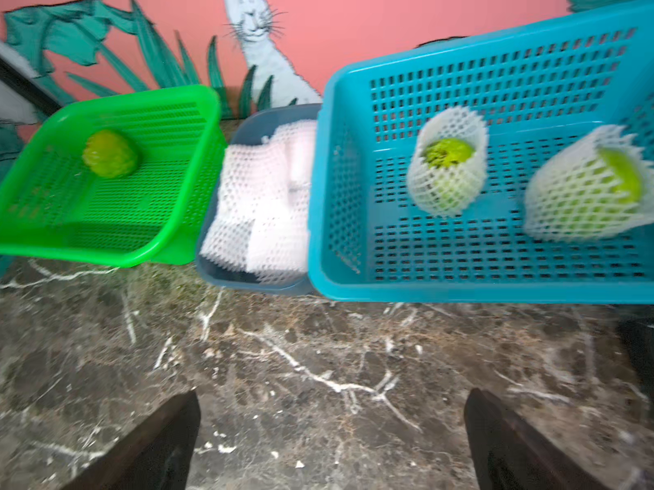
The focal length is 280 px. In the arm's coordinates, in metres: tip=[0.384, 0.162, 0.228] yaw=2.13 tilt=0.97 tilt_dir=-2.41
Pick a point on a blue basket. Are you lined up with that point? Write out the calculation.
Blue basket: at (623, 63)
Spot straight below the gripper: (379, 407)
Offset right in the image ~ 0.277 m
Offset up in the image ~ 0.293 m
Image right, in the arm's axes = (cos(yaw), sin(yaw)) = (cos(2.13), sin(2.13)) = (-0.531, 0.848)
Image up, in the arm's axes = (-sin(yaw), cos(yaw)) = (-0.848, -0.531)
Move = offset right * image right + offset up * image up = 0.277 * (-0.531, 0.848) + 0.293 * (-0.848, -0.531) = (-0.396, 0.079) m
Target = tip + move = (0.384, 0.162) + (-0.396, 0.079) = (-0.012, 0.241) m
Distance to move = sqrt((-0.396)**2 + 0.079**2) = 0.404 m
Lined up (within 0.02 m)? 0.404 >= 0.02, so no
